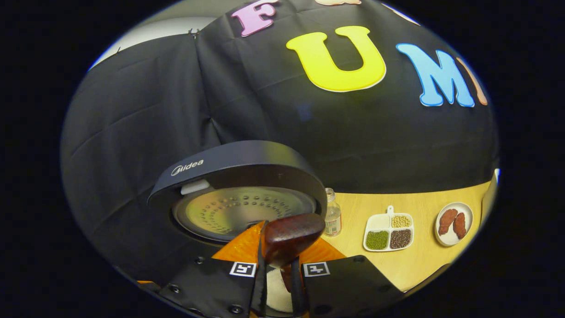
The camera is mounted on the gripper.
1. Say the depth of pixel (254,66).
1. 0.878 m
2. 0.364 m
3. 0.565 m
3
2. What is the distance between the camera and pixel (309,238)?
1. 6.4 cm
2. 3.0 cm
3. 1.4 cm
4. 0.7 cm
1
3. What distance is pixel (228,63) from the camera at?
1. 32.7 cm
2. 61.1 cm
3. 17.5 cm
2
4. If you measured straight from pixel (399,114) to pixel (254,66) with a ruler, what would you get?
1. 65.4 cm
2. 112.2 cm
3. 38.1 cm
1
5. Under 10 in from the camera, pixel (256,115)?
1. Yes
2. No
2
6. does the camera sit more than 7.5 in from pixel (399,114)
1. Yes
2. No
1
